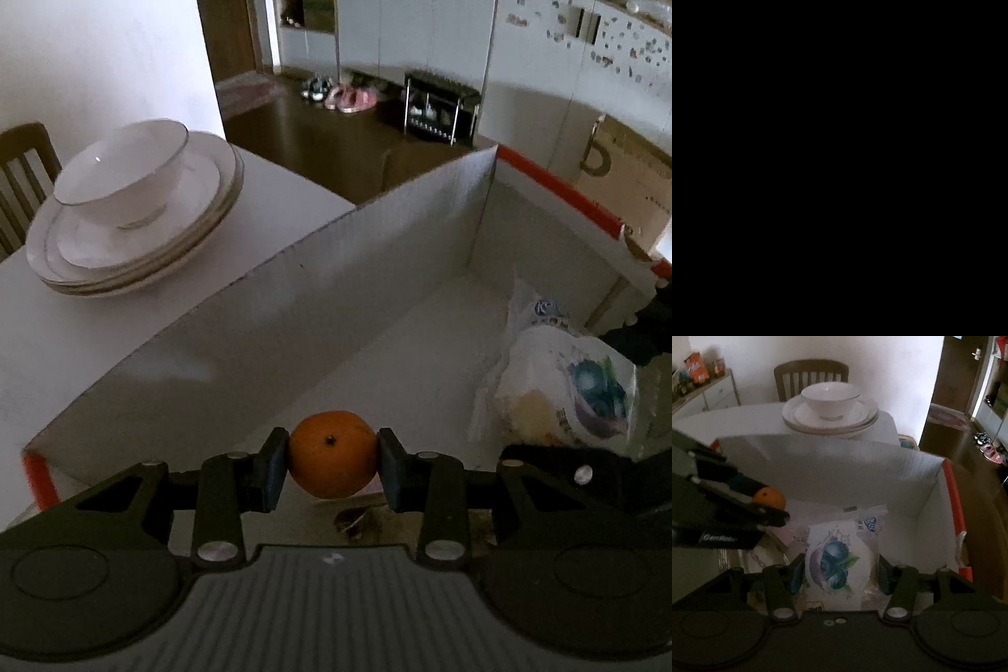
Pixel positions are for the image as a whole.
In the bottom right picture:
need distance the orange at (769, 497) to the wooden chair at (809, 370)
A) 2421 millimetres
B) 3727 millimetres
C) 1573 millimetres
D) 1022 millimetres
D) 1022 millimetres
Let me check the distance from the surface at (796, 637) to the surface at (714, 382).
A) 2539 millimetres
B) 1367 millimetres
B) 1367 millimetres
Camera distance of the wooden chair at (809, 370)?
A) 586 millimetres
B) 877 millimetres
B) 877 millimetres
How far does the camera sit from the orange at (769, 497)?
A) 107 millimetres
B) 306 millimetres
C) 63 millimetres
D) 180 millimetres
D) 180 millimetres
Let me check the distance from the box at (927, 480) to the surface at (750, 403).
A) 3173 millimetres
B) 4816 millimetres
C) 2090 millimetres
D) 1377 millimetres
D) 1377 millimetres
Report the depth value at the box at (927, 480).
A) 197 millimetres
B) 115 millimetres
A) 197 millimetres
camera to the surface at (682, 451) distance pls
A) 171 millimetres
B) 112 millimetres
B) 112 millimetres
What distance is the surface at (729, 452) from the camera at?
A) 455 millimetres
B) 218 millimetres
C) 953 millimetres
B) 218 millimetres
